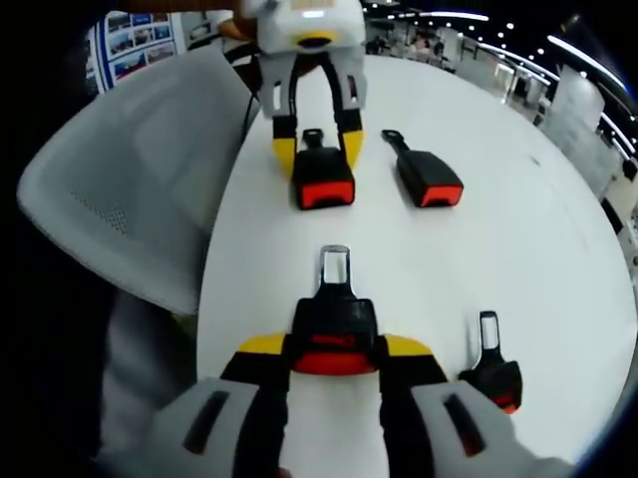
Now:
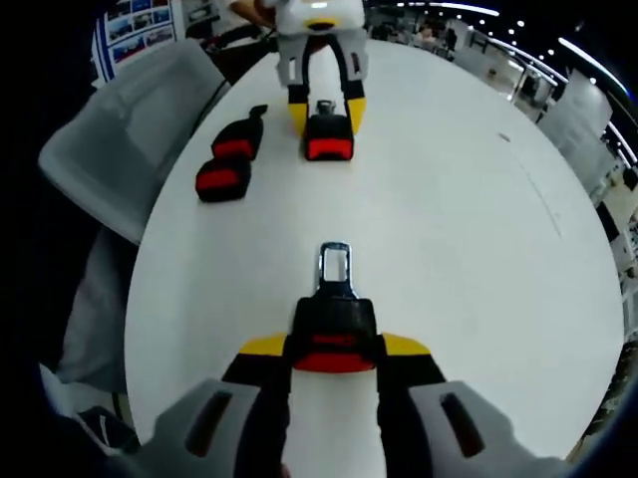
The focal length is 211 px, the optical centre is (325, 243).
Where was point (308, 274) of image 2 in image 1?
[454, 344]
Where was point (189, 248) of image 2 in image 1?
hidden
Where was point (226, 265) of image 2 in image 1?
hidden
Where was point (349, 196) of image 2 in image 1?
[464, 252]
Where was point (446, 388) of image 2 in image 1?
on the gripper
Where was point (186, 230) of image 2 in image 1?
[280, 307]
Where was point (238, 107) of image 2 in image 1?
hidden
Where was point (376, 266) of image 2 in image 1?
[499, 321]
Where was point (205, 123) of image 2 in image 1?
[248, 148]
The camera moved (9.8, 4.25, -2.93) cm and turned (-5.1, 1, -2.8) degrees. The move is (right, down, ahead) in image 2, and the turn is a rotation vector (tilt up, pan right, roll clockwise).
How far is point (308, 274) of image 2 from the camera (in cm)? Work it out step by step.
In image 1: (454, 344)
Lens distortion: too large to triangulate
Depth by eye ≈ 15.3 cm
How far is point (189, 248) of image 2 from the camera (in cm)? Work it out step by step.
In image 1: hidden, so can't triangulate
Depth by eye ≈ 16.2 cm
